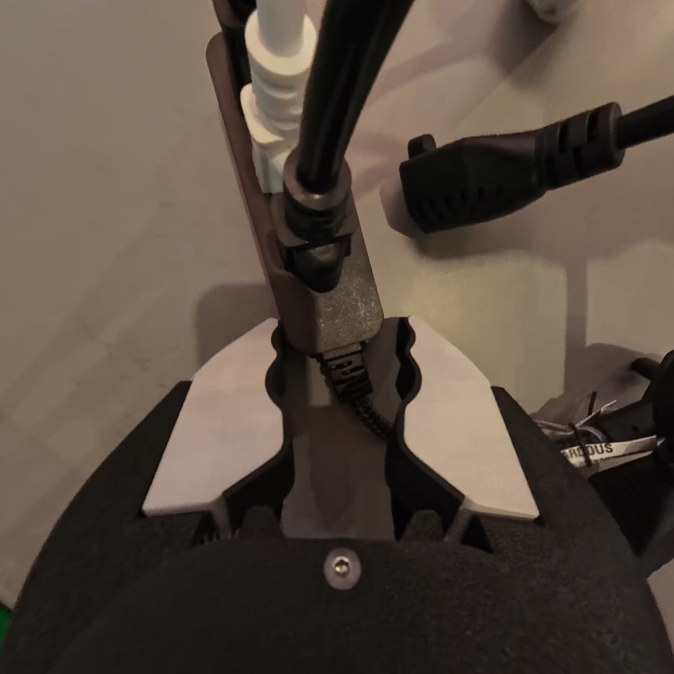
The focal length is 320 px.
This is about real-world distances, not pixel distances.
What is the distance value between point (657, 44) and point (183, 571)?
239 mm

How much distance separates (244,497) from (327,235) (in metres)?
0.064

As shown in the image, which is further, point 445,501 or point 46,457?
point 46,457

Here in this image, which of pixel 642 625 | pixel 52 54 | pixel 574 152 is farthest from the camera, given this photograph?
pixel 52 54

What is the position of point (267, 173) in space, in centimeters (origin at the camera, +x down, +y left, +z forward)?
(-4.8, 2.0, 9.6)

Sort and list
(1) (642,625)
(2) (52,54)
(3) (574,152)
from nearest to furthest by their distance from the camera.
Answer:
(1) (642,625) < (3) (574,152) < (2) (52,54)

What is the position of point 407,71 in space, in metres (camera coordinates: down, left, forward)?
(-0.113, -0.031, 0.139)

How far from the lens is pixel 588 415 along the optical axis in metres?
0.144

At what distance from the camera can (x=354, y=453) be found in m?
0.150

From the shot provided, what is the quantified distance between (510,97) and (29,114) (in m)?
0.208

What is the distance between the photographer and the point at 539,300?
142 millimetres

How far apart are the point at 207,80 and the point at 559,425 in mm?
217

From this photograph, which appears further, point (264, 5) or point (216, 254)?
point (216, 254)

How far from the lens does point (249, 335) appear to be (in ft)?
0.372

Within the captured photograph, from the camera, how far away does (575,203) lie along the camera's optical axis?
0.456 ft

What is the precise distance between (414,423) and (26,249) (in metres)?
0.184

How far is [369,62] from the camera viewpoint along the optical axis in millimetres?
45

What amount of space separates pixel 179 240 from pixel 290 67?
4.02 inches

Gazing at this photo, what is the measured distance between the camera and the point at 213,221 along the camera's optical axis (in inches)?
5.74

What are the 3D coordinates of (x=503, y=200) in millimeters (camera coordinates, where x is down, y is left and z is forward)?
(-47, -58, 110)

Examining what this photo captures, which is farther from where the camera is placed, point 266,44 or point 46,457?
point 46,457

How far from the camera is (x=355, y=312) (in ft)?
0.393

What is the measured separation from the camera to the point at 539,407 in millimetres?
145
